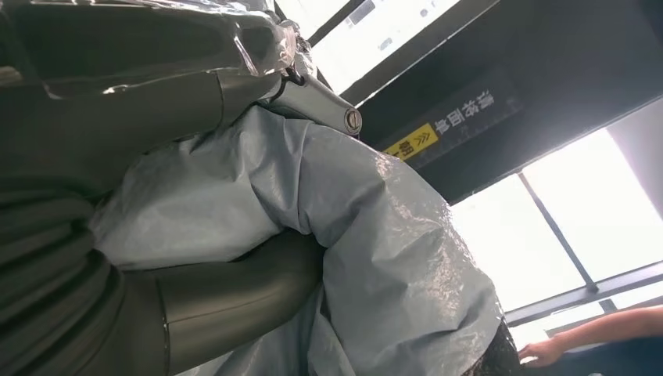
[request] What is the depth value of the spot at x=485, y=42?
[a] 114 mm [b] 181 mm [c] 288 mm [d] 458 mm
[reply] c
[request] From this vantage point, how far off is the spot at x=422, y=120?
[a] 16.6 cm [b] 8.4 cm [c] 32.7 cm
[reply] c
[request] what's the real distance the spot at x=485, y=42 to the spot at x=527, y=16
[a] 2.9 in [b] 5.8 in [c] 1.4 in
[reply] c
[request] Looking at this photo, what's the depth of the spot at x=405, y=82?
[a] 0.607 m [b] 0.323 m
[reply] b
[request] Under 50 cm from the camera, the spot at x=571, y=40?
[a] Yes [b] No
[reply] a
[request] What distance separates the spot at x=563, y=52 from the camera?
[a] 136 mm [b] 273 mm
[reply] b
